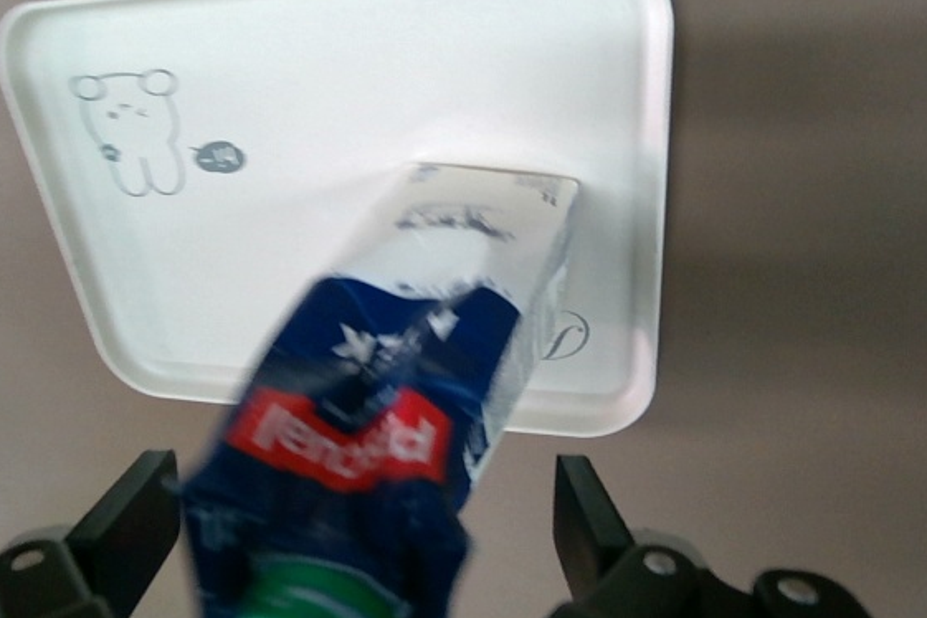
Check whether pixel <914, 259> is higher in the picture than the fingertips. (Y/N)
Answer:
Y
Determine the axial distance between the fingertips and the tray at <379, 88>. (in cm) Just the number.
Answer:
12.5
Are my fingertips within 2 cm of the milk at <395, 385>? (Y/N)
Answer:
N
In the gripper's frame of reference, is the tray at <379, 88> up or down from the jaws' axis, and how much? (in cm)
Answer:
11.1 up
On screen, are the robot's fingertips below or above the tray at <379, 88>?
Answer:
below
